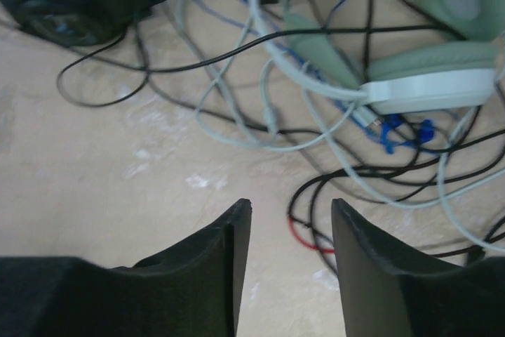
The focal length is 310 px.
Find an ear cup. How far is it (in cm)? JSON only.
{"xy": [460, 55], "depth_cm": 21.9}
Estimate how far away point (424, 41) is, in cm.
31.5
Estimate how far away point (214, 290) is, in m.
0.082
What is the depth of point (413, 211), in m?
0.313
